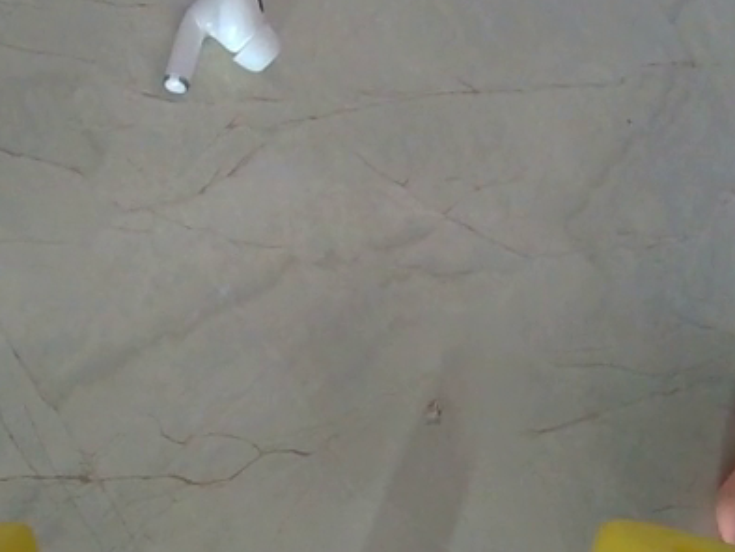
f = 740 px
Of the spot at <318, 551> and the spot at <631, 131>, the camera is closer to the spot at <318, 551>.
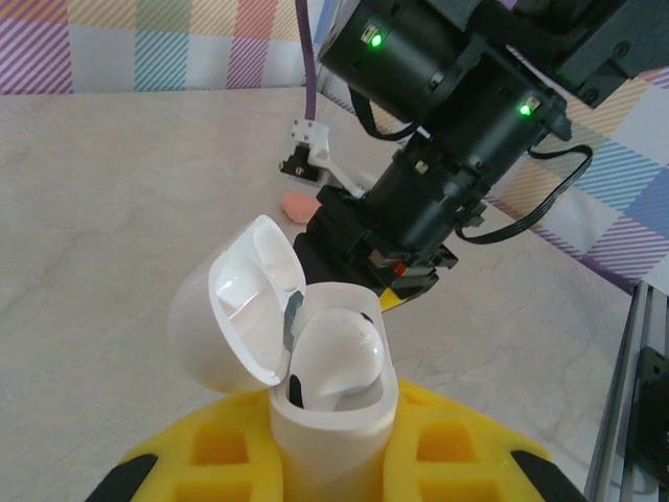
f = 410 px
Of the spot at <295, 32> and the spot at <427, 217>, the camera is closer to the spot at <427, 217>.
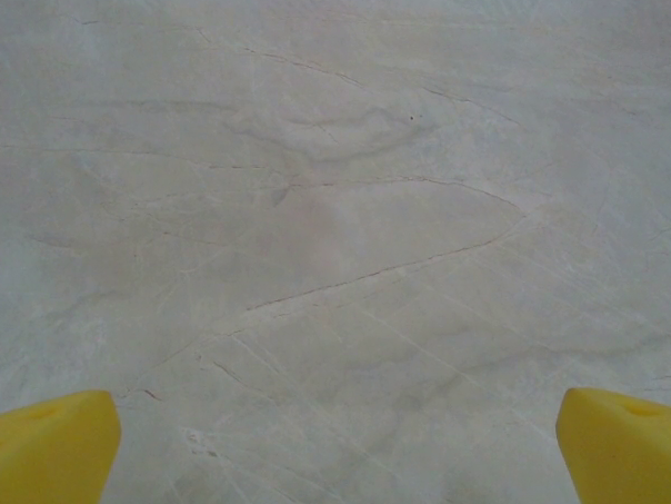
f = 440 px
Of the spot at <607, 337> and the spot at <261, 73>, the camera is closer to the spot at <607, 337>.
